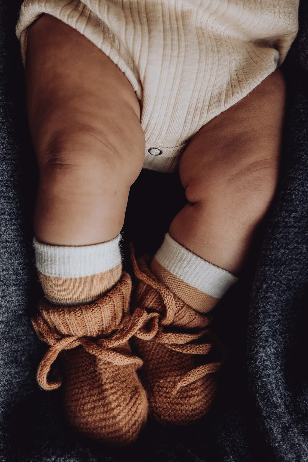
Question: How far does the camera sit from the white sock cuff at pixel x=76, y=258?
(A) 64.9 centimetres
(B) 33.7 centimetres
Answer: (B) 33.7 centimetres

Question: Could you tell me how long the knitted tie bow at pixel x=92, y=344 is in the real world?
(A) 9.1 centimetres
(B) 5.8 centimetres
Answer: (A) 9.1 centimetres

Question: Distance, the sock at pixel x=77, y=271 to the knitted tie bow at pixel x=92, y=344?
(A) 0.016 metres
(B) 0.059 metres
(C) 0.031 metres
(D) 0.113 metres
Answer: (B) 0.059 metres

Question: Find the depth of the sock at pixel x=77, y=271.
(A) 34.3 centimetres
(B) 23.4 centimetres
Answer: (A) 34.3 centimetres

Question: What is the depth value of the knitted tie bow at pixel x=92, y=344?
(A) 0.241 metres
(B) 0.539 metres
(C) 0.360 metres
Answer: (C) 0.360 metres

